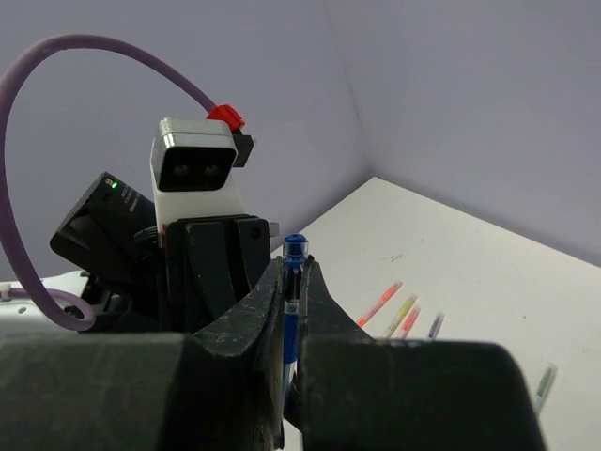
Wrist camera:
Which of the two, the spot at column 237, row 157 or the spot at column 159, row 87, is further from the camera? spot at column 159, row 87
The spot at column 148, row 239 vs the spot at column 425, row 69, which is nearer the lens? spot at column 148, row 239
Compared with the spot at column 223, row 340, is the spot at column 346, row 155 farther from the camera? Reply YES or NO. YES.
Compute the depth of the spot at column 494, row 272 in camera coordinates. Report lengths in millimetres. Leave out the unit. 628
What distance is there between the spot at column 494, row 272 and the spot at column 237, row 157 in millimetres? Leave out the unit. 554
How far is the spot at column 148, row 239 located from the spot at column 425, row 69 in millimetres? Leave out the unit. 564
